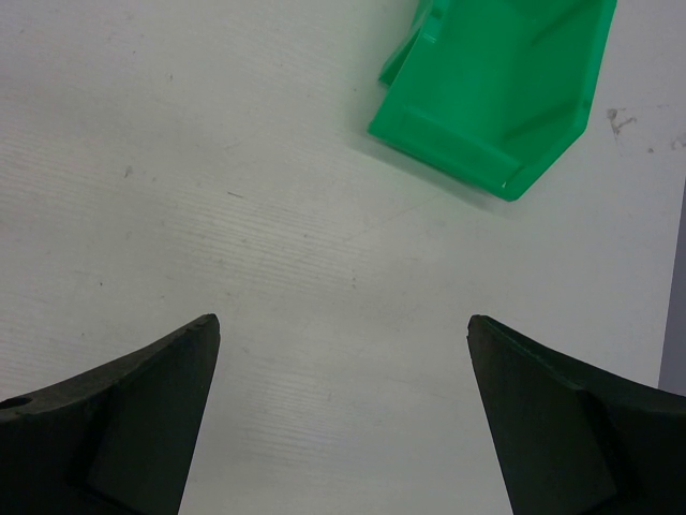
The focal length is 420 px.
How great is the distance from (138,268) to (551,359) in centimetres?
22.6

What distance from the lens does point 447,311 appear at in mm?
303

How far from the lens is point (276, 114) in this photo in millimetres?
275

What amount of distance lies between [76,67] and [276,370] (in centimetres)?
21.4

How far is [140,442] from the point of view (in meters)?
0.09

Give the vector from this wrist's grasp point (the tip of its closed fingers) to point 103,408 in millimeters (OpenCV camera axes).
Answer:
(-45, 9, -72)

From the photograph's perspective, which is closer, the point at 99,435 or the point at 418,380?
the point at 99,435

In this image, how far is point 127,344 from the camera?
0.24 metres

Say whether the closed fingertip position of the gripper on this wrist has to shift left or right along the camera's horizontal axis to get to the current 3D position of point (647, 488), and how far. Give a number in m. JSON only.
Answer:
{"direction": "right", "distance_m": 0.047}

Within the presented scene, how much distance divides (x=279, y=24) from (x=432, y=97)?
0.12 m

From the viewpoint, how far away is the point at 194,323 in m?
0.13

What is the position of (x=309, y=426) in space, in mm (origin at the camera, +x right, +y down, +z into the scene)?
(-27, 104, 269)

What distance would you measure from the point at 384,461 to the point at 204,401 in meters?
0.19

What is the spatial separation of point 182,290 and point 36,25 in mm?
170

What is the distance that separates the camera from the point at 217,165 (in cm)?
26.2

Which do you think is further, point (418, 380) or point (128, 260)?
point (418, 380)

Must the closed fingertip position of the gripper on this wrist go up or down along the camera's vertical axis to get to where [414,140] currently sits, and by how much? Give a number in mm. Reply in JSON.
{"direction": "up", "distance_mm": 98}

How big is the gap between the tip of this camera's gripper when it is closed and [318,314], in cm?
12.8

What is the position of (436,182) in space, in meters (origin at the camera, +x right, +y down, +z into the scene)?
(0.062, -0.059, 0.307)

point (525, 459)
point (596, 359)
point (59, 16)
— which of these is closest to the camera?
point (525, 459)

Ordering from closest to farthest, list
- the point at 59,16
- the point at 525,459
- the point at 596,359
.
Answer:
the point at 525,459
the point at 59,16
the point at 596,359

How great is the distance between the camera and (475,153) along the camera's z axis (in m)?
0.28

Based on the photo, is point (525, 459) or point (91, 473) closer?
point (91, 473)

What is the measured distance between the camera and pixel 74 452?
2.73 inches

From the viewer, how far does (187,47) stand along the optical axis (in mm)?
261

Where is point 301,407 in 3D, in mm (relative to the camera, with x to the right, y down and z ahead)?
(-32, 91, 268)

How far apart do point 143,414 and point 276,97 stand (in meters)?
0.23
